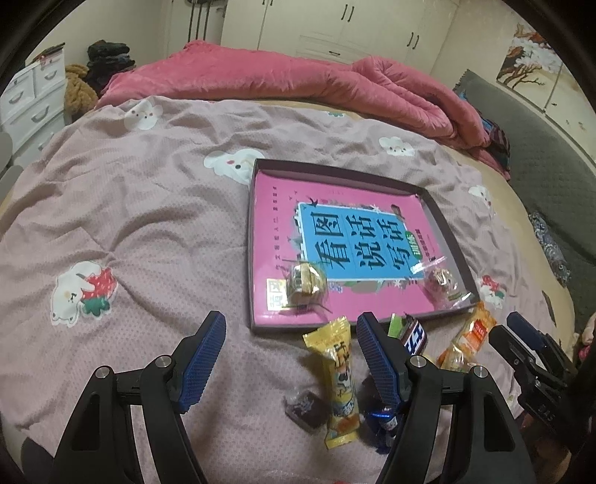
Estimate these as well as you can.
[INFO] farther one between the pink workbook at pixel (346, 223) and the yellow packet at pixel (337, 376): pink workbook
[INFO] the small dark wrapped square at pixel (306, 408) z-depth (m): 0.152
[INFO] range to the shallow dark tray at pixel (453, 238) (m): 0.300
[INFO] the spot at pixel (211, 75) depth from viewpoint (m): 0.449
